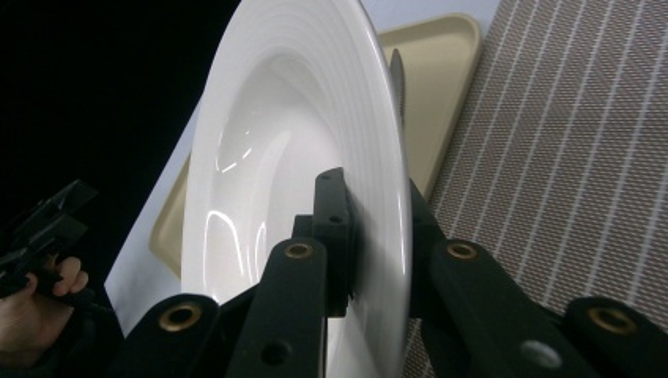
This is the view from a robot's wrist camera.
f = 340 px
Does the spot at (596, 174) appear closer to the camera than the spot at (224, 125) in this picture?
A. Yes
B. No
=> A
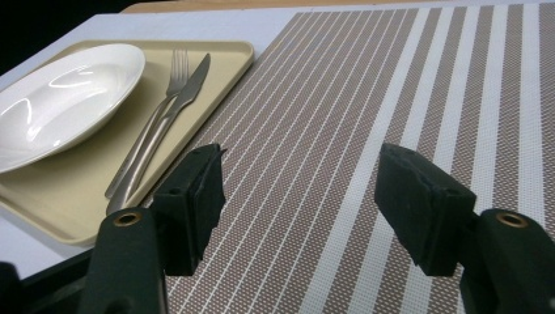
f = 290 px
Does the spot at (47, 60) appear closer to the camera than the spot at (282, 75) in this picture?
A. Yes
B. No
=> B
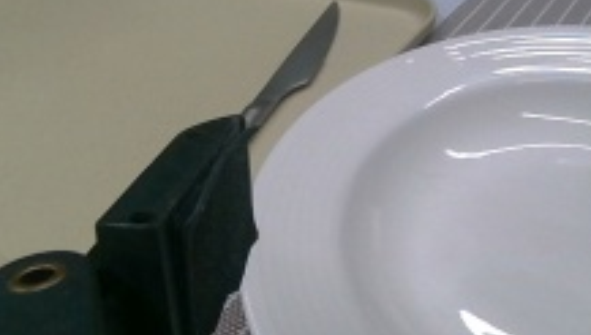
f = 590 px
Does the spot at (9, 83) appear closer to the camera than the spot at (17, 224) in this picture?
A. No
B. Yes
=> A
